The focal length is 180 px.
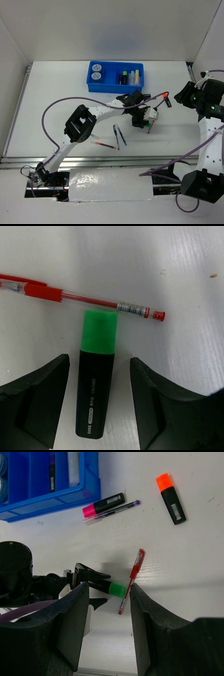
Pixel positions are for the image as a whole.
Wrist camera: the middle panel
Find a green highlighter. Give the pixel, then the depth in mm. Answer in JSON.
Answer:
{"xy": [95, 380], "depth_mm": 141}

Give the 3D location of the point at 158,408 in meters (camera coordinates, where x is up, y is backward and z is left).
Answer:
(-0.027, -0.070, -0.018)

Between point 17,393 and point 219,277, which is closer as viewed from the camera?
point 17,393

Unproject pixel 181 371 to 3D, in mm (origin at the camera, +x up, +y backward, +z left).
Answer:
(-28, -152, -57)

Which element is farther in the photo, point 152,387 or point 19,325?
point 19,325

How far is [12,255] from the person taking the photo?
0.492ft

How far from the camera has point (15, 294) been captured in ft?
0.501

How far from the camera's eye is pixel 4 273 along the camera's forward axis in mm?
151

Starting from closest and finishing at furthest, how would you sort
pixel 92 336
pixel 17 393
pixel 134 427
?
pixel 17 393
pixel 92 336
pixel 134 427

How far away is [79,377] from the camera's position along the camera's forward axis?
0.145 m

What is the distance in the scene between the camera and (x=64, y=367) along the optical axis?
136 millimetres

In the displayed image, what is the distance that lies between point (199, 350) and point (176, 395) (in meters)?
0.093

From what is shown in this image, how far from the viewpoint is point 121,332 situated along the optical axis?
0.151m

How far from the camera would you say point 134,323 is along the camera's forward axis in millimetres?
151

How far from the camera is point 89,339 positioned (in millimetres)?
137

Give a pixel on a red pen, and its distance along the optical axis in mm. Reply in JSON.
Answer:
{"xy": [73, 296], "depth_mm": 148}

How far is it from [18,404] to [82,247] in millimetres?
128

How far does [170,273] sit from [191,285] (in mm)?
19

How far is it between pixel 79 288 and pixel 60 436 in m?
0.130
